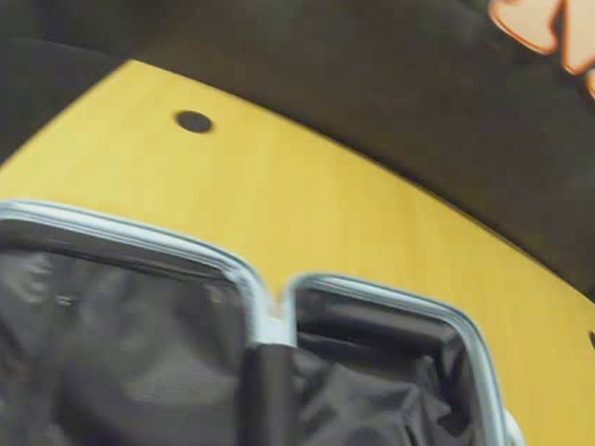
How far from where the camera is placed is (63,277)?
286mm

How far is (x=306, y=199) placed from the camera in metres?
0.58

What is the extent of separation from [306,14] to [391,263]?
1.285 ft

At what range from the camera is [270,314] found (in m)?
0.31

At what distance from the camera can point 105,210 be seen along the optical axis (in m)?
0.41

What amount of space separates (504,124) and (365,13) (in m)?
0.27

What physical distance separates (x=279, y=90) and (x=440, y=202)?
1.102 ft

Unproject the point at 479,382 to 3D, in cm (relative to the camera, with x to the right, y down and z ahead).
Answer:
(18.4, 15.6, 38.6)

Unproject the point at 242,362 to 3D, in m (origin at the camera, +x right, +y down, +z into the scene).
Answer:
(-0.034, 0.107, 0.294)

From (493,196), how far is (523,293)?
0.604 feet

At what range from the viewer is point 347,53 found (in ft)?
2.04

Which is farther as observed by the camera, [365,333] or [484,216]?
[484,216]

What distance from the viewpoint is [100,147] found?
48.1 cm

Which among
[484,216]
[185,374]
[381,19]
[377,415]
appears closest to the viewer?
[185,374]

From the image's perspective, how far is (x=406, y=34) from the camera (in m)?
0.58

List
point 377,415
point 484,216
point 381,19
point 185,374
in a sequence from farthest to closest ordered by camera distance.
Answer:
point 484,216, point 381,19, point 377,415, point 185,374

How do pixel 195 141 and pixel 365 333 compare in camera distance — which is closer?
pixel 365 333

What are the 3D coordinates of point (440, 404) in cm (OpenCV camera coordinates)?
(15.5, 18.9, 40.6)

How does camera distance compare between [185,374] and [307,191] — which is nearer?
[185,374]

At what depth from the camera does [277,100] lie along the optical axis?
69.6 cm

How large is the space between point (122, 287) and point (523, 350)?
0.55m

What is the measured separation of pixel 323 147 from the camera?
71.0 cm

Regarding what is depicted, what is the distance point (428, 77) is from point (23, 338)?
62.7 centimetres
